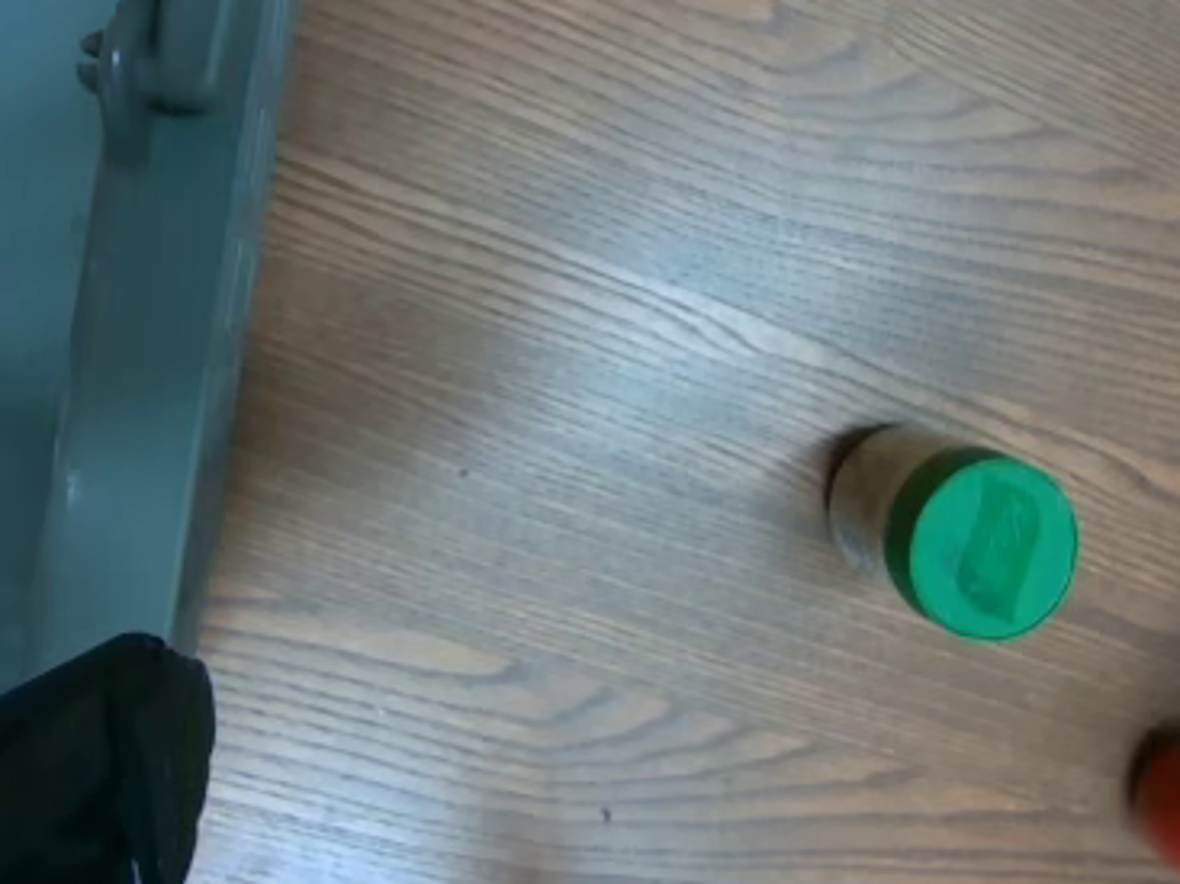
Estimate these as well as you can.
> Ignore everything else; how wide is the green-lidded jar at x=950, y=515? In millimetres, please. No need to be exact.
about 59 mm
> How long is the green-lidded jar at x=950, y=515 physically? In millimetres, please. No need to be exact.
about 98 mm
